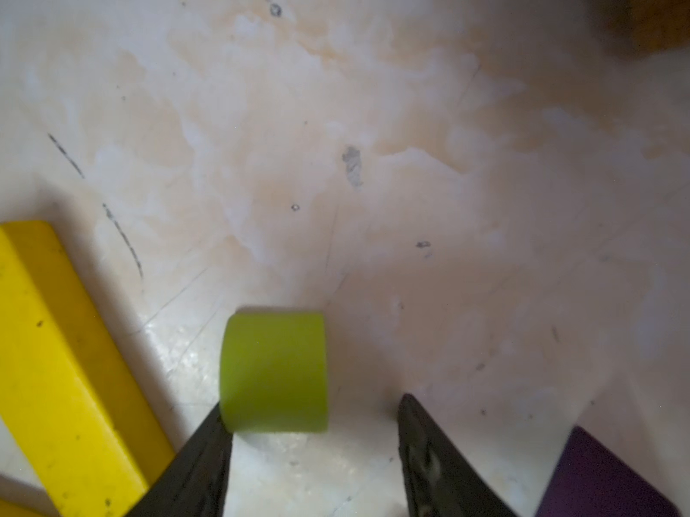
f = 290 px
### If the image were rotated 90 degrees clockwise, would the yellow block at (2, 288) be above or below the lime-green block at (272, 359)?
above

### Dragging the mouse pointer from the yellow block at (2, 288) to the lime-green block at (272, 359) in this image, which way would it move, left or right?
right

